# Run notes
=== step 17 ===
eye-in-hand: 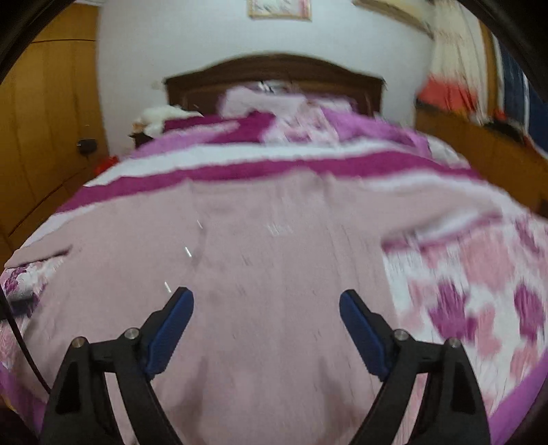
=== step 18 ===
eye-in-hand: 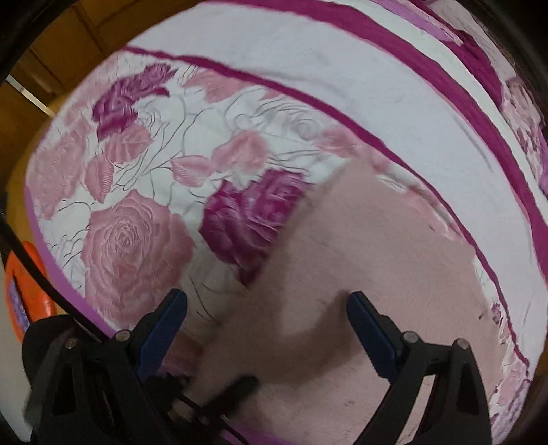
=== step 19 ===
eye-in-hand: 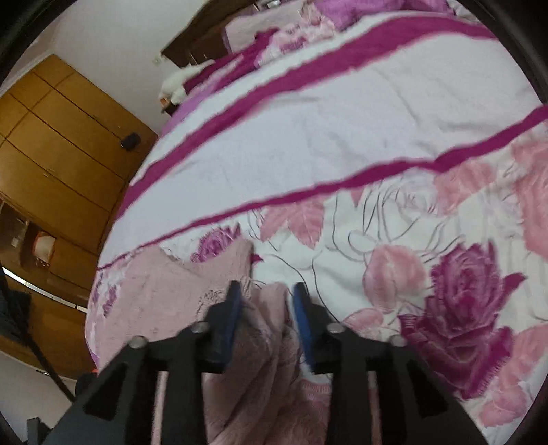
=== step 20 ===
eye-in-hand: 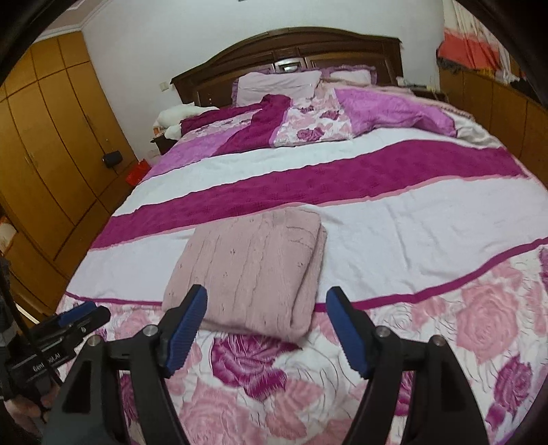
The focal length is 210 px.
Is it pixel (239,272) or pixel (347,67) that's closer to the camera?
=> pixel (239,272)
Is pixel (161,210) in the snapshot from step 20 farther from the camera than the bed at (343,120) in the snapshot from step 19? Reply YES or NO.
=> YES
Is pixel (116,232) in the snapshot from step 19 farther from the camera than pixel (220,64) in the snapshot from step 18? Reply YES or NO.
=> YES
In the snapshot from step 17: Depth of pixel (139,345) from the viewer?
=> approximately 6.1 centimetres
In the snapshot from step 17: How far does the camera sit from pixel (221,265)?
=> approximately 23.5 centimetres
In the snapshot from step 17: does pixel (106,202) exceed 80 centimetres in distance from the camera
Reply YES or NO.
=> NO
